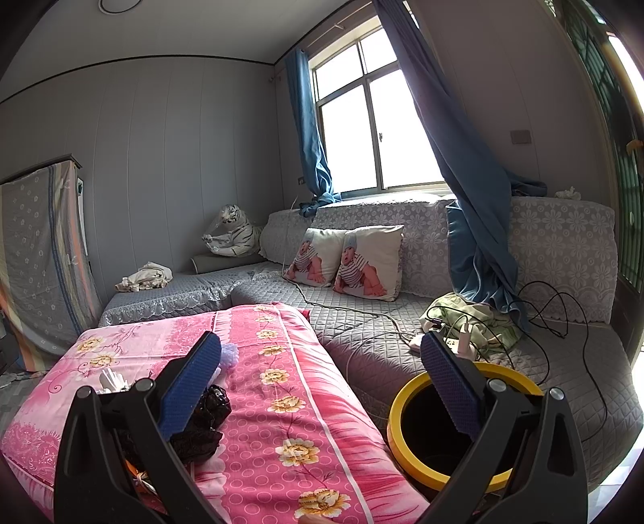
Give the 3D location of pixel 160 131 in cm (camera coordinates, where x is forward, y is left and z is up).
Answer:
(187.7, 165.8, 134.1)

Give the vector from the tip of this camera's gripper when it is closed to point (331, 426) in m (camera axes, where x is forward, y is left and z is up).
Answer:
(0.139, -0.011, -0.175)

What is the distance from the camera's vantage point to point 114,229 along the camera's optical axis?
1730mm

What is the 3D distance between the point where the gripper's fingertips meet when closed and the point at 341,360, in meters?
0.649

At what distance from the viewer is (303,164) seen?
206.0 cm

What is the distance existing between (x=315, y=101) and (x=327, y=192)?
1.153 metres

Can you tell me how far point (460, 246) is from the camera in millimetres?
888

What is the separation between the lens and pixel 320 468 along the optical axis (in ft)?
0.652

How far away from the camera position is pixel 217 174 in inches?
92.19

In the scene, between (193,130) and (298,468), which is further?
(193,130)

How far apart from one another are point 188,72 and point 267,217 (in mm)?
2078

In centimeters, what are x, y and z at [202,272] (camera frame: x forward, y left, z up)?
(205.3, 107.5, -9.7)

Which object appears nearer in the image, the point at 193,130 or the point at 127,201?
the point at 127,201

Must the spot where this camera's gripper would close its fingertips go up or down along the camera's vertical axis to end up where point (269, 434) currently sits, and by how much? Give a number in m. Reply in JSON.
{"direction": "down", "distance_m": 0.180}

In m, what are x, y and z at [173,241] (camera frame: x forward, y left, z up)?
(2.129, 1.468, 0.204)

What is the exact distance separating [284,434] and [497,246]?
0.905 meters

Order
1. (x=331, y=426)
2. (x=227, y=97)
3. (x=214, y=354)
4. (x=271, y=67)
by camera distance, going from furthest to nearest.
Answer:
(x=271, y=67)
(x=227, y=97)
(x=331, y=426)
(x=214, y=354)

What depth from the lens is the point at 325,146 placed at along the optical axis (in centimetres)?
229.3

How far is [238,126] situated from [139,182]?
1261 mm

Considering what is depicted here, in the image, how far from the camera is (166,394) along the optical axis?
63 millimetres

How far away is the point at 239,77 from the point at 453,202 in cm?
284.6

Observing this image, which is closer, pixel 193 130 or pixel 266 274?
pixel 266 274

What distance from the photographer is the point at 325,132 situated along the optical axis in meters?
2.262

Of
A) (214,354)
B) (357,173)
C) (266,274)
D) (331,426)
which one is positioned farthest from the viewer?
(357,173)

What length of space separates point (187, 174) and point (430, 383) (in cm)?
260.7

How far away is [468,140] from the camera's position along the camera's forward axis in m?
0.947

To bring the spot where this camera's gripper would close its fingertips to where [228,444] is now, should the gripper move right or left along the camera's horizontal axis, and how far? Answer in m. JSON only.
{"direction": "left", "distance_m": 0.119}
